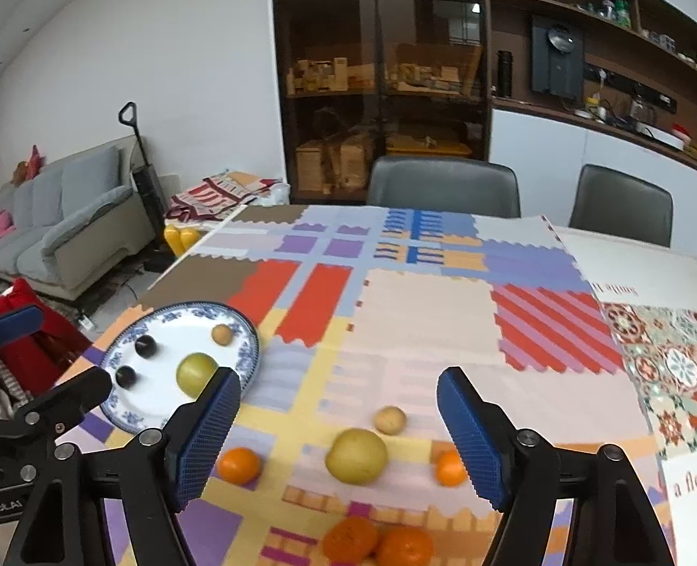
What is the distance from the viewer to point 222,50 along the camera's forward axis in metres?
1.337

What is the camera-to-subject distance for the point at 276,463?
25.6 centimetres

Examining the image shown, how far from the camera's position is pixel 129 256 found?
2.036 metres

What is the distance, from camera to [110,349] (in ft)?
1.132

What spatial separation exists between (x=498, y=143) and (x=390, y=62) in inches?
21.00

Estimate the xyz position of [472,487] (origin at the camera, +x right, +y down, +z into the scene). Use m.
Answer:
(0.107, 0.175, 0.227)

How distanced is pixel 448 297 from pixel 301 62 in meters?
1.294

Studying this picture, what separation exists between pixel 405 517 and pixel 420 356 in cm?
18.5

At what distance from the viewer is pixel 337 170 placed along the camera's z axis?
143.5cm

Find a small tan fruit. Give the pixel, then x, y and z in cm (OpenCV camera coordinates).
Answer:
(390, 419), at (3.7, 12.0, 27.0)

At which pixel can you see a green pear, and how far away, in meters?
[196, 371], 0.288 meters

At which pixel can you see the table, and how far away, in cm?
[419, 320], 41.3 cm

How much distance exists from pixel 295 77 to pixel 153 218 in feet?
4.200

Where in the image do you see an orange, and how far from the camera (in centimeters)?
[240,464], 22.9 centimeters

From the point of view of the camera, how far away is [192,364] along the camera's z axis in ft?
0.954

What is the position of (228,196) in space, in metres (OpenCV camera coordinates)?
(-0.576, -0.417, 1.476)

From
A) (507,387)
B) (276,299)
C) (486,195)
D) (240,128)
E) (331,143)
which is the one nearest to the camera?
(507,387)

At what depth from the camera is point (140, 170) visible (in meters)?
1.583

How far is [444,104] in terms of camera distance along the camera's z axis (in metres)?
1.219

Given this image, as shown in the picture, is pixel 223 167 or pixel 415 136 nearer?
pixel 415 136

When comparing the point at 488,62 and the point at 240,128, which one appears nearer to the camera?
the point at 488,62
